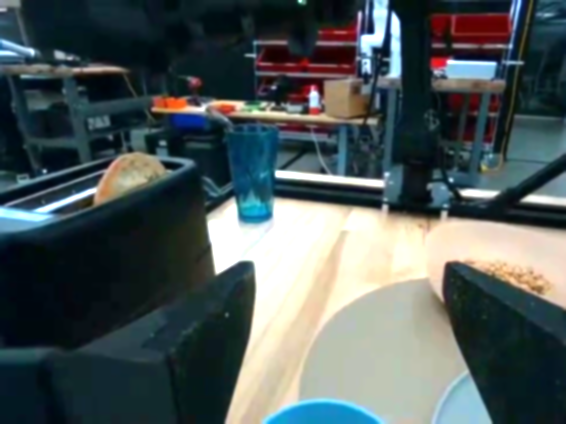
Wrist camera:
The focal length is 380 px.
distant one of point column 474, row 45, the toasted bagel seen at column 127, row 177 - point column 474, row 45
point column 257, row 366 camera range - 35.9 centimeters
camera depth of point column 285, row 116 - 286.2 centimeters
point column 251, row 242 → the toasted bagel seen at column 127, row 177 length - 26.0 centimeters
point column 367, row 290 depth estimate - 46.8 centimeters
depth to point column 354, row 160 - 323.4 centimeters
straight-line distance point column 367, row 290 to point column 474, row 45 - 387.2 centimeters
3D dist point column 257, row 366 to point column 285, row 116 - 264.8 centimeters
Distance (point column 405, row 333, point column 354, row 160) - 294.3 centimeters
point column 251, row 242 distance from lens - 60.2 centimeters
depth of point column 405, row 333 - 38.8 centimeters
